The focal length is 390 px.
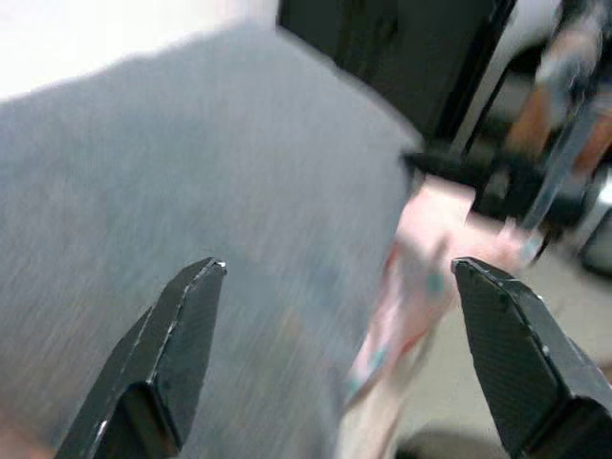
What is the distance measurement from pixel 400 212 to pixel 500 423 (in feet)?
0.728

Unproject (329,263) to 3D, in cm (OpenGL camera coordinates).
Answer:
(1.1, -1.8, -20.0)

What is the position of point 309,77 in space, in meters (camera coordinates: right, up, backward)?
(0.001, 0.125, -0.325)

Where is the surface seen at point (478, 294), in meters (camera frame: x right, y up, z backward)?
(0.043, -0.017, -0.098)

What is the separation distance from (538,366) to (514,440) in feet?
0.060

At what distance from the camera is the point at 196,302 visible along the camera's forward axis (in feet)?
0.290

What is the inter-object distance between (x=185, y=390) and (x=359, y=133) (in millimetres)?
262

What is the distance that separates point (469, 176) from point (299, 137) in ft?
0.468

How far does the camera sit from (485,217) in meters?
0.316

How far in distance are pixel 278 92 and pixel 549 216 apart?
21.5 cm

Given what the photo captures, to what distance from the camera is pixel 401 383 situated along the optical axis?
1.263 feet

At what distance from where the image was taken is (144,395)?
0.068 metres

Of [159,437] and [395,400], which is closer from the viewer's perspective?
[159,437]

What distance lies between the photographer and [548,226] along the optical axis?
11.06 inches

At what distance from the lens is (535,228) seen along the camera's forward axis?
0.287 m

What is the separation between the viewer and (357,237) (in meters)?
0.228

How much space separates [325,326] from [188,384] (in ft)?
0.337

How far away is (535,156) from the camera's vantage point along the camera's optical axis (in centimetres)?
27.7

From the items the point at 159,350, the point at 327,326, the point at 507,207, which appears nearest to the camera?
the point at 159,350

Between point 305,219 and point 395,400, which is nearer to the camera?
point 305,219

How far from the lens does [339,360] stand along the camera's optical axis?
0.173 metres

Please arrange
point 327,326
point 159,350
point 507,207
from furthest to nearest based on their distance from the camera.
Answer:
1. point 507,207
2. point 327,326
3. point 159,350
